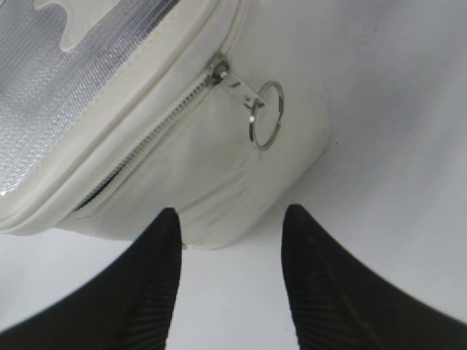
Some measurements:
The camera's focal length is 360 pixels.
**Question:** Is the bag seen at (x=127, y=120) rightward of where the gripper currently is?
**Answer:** No

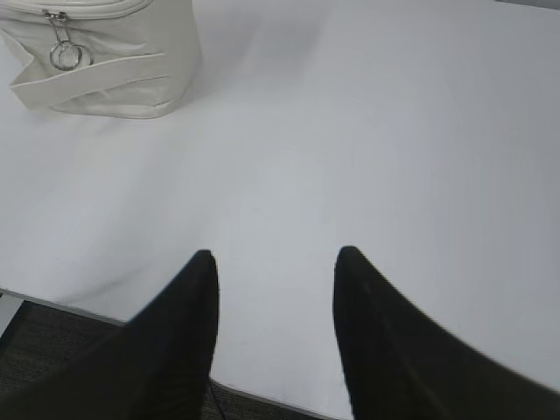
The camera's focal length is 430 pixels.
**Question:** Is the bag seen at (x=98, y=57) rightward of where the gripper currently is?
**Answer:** No

